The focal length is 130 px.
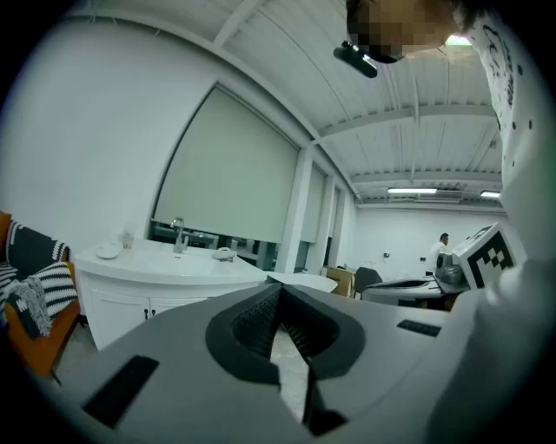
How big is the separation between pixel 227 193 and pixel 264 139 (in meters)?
0.944

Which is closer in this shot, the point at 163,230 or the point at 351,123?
the point at 163,230

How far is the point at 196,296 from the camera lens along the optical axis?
546 millimetres

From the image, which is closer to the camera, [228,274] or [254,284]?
[228,274]

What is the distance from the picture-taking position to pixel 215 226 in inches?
48.58

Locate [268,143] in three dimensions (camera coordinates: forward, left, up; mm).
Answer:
(1667, 137, 1066)

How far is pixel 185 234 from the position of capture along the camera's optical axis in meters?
1.483

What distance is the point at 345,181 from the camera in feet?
11.036

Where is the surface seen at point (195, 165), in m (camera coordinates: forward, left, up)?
(1.055, 0.775, 0.514)

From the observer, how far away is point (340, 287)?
6.387 ft

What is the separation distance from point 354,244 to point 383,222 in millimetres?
1263

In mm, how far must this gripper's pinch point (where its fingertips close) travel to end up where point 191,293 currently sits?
681

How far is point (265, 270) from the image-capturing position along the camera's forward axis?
2156 mm

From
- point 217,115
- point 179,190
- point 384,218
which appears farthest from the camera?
point 384,218

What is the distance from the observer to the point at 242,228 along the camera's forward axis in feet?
4.820

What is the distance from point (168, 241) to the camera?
134.5cm

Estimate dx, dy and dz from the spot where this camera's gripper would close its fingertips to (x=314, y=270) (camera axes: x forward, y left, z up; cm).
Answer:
(245.6, -72.6, -101.4)

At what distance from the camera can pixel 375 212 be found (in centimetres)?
395.5

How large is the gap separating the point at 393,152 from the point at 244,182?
112.99 inches

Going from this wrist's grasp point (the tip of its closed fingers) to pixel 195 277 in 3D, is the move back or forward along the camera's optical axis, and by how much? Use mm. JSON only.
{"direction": "forward", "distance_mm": 410}

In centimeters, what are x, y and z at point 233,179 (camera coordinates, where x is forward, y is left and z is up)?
(134.4, 49.3, 44.5)

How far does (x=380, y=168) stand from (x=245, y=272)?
11.740 ft

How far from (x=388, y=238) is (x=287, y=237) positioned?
3842 millimetres

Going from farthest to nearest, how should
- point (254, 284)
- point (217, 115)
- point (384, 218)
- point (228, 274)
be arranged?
point (384, 218)
point (217, 115)
point (254, 284)
point (228, 274)

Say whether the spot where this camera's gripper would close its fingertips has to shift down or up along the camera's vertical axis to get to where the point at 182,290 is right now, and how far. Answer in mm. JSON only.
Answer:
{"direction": "down", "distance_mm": 286}

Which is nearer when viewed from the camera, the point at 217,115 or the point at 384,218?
the point at 217,115

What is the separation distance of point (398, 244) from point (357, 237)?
138.8 centimetres
